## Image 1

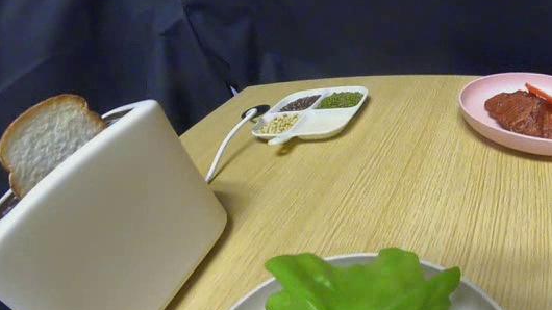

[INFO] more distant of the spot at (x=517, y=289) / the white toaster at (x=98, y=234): white toaster at (x=98, y=234)
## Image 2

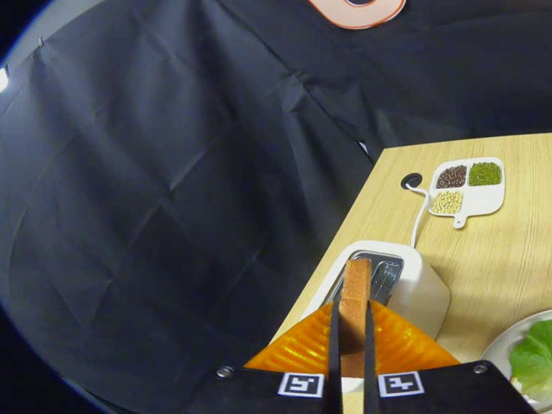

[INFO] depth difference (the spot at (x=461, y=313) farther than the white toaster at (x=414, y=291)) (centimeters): 7
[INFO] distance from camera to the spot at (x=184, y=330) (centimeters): 76
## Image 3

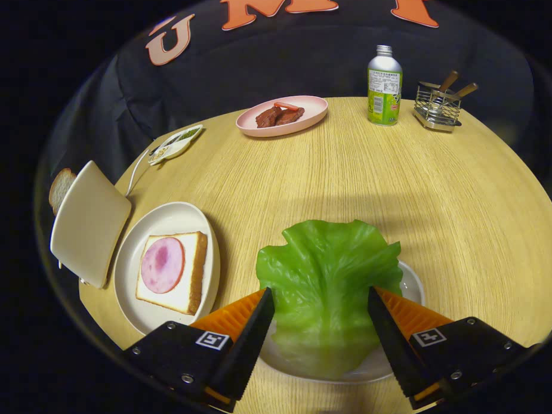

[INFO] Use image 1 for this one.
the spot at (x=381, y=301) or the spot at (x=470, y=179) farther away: spot at (x=470, y=179)
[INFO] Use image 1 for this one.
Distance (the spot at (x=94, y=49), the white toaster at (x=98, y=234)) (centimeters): 86
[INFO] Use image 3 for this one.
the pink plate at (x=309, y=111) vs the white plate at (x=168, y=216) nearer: white plate
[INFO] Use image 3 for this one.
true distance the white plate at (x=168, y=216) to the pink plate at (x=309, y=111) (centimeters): 38
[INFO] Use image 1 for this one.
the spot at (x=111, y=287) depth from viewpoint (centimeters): 23
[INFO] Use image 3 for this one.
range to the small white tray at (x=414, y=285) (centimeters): 11
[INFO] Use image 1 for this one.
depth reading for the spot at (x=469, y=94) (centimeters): 40
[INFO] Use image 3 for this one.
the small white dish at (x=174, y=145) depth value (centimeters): 49
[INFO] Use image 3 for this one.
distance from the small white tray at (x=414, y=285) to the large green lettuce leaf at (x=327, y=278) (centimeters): 7
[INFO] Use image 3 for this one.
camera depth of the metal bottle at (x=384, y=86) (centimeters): 23
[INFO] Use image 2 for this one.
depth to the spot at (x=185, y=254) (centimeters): 78
